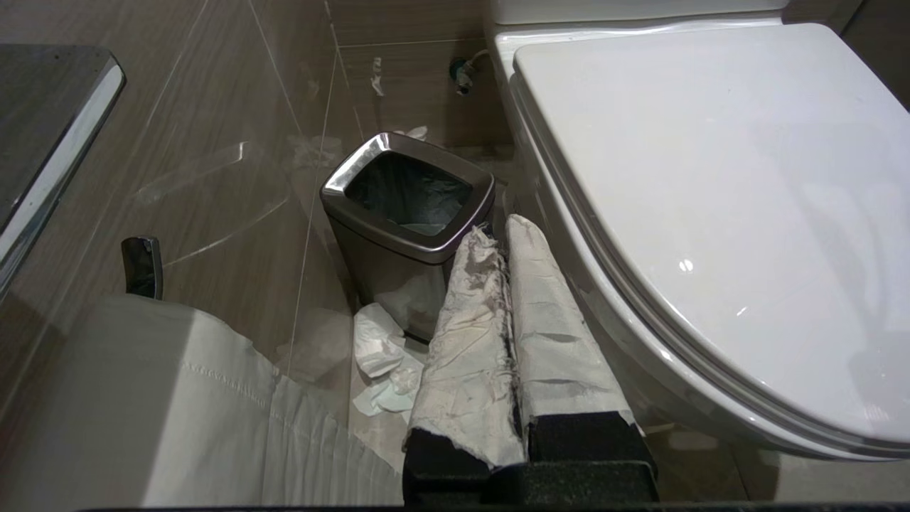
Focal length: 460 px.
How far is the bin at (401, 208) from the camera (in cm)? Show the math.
Real size: about 27.5 cm
Edges: (360, 297), (432, 145)
Size in pixels = sqrt((432 - 360)^2 + (297 - 145)^2) = 168 px
Distance = focal length * real size / size in pixels = 460 * 27.5 / 168 = 75.3 cm
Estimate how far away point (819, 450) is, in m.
0.324
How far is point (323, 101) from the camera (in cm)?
73.4
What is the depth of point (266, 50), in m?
0.491
